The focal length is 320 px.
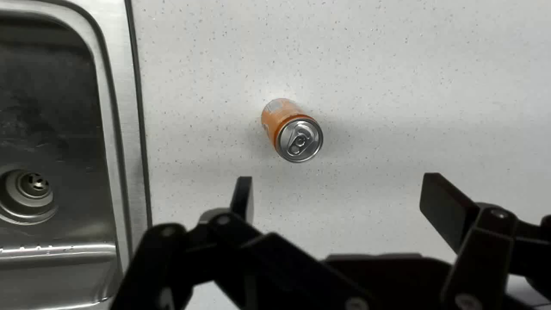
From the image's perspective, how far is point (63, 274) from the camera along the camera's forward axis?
58.5cm

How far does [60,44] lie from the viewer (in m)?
0.445

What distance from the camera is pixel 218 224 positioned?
0.113 meters

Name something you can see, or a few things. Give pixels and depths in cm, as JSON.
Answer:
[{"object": "can", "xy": [277, 118], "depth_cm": 35.9}]

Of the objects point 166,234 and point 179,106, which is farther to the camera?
point 179,106

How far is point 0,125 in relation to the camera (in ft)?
1.637

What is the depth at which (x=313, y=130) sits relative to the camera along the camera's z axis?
1.152 feet

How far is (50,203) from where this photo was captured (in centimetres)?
59.2

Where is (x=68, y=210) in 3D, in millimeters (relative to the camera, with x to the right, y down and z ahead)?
(-387, 103, 587)

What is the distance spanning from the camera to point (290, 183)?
481mm

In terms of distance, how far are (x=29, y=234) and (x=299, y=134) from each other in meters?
0.582

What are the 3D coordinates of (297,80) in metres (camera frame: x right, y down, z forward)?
(0.027, -0.101, 0.426)

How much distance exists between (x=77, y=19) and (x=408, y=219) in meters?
0.555

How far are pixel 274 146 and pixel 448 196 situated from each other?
22.6cm

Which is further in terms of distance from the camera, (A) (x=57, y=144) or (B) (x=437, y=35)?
(A) (x=57, y=144)

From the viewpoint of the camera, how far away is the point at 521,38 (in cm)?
46.1

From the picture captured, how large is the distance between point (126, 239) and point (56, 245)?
0.813ft

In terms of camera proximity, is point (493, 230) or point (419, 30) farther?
point (419, 30)
